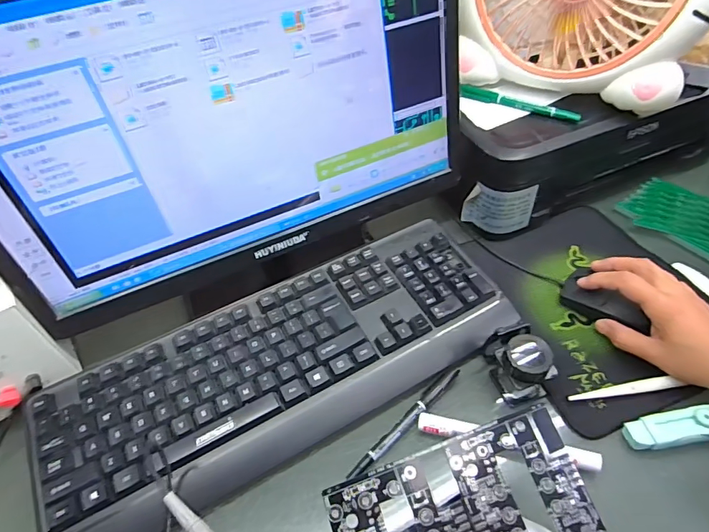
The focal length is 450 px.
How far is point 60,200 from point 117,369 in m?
0.154

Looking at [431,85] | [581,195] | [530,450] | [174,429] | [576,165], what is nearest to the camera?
[530,450]

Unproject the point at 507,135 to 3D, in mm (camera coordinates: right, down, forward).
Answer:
(163, -138, 478)

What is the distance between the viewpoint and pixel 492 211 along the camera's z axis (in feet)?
1.673

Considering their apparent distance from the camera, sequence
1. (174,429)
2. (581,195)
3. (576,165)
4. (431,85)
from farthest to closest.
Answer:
(581,195) > (576,165) > (431,85) > (174,429)

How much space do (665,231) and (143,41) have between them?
55.7cm

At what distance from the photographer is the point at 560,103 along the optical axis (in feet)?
1.720

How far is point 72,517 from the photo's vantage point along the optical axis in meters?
0.339

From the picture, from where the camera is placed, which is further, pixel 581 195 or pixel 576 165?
pixel 581 195

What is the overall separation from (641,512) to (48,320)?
1.667 ft

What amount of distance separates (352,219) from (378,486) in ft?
0.876

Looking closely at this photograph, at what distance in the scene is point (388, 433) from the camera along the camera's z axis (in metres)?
0.384

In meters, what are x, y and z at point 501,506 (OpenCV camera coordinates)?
(0.095, 0.155, 0.289)

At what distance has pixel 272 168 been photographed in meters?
0.418

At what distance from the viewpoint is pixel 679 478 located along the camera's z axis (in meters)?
0.344

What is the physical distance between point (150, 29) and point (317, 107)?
0.142 metres

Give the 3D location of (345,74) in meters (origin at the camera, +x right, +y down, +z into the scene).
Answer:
(-0.008, -0.170, 0.403)

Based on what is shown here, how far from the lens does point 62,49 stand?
30.5 centimetres

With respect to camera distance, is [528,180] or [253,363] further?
[528,180]

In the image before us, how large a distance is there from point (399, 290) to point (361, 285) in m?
0.039

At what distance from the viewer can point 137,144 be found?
360 millimetres

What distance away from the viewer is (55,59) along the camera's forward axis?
30.8 cm

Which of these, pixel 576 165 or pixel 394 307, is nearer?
pixel 394 307
